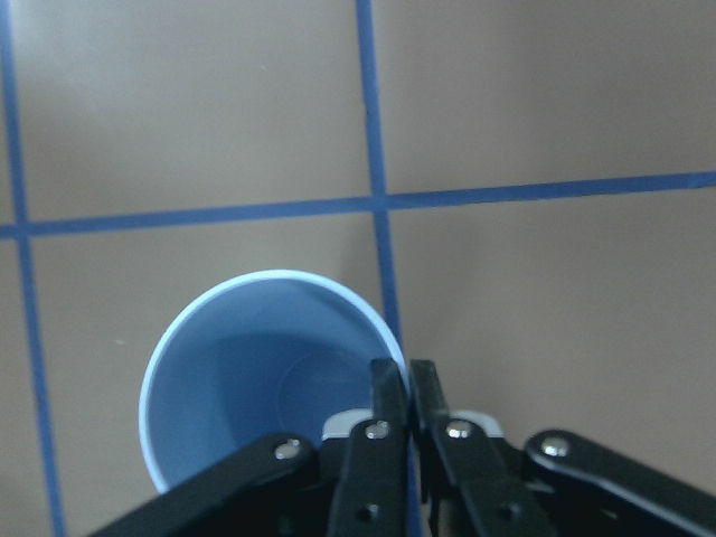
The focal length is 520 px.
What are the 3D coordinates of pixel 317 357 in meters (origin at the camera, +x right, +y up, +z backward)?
(-0.026, -0.047, -0.271)

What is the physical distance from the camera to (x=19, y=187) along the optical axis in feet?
1.143

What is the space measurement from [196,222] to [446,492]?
0.921 feet

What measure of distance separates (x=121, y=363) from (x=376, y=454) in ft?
0.963

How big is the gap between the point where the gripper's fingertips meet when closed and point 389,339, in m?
0.018

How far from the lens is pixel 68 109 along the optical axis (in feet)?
1.133

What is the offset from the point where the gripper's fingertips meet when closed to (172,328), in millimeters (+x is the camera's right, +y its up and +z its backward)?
(-78, 17, -21)

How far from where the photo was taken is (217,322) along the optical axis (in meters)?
0.196

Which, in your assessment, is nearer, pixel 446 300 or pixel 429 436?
pixel 429 436

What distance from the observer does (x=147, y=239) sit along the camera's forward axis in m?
0.344

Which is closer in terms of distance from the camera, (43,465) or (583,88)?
(583,88)

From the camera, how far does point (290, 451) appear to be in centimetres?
10.9

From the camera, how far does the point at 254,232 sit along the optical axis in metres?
0.340

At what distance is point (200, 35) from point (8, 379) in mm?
264

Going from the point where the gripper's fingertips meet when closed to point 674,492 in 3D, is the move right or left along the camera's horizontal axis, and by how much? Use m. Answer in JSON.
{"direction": "right", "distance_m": 0.043}

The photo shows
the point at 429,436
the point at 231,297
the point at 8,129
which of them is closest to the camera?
the point at 429,436

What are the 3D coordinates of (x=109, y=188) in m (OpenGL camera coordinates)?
(-0.170, 0.052, -0.345)

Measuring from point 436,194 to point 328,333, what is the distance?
131mm

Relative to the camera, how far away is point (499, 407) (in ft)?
1.093

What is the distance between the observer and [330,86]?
335mm

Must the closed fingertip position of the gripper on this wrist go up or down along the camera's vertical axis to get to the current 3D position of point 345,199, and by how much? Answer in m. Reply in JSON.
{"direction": "up", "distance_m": 0.082}

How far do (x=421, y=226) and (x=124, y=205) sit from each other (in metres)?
0.195

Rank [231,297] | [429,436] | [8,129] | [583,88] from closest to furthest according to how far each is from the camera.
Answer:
[429,436] → [231,297] → [583,88] → [8,129]

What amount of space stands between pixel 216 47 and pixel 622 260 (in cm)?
29.2

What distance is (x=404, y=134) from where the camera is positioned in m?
0.333

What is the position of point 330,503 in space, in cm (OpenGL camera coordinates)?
(-0.6, -3.8, -8.3)
